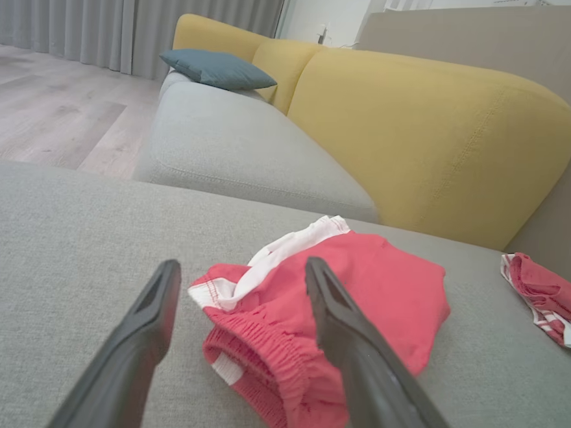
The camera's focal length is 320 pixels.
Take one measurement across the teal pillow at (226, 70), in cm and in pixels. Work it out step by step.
Actual size ~ 65.5 cm
Edges: (160, 55), (276, 83)
Size in the image = sqrt((276 - 160)**2 + (83 - 55)**2) = 119 px
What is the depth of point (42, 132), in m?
1.43
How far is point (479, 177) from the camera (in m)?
0.64
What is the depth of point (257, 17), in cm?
325.2
